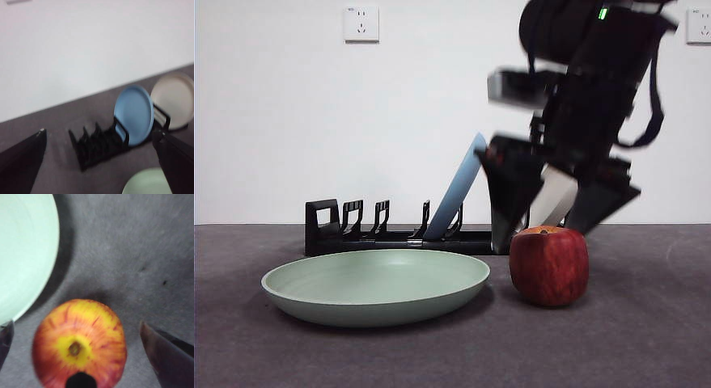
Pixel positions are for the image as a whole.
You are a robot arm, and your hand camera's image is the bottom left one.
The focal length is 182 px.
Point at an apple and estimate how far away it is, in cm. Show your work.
Position in the image: (81, 341)
Edge pixels: (33, 343), (125, 343)
Span in pixels = 125 − 33 = 92 px
Physical span ≈ 6.3 cm
Distance from the camera = focal length × physical span / span in pixels = 182 × 6.3 / 92 = 12.5 cm
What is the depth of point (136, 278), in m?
0.183
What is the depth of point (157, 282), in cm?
18.2
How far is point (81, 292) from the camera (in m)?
0.185
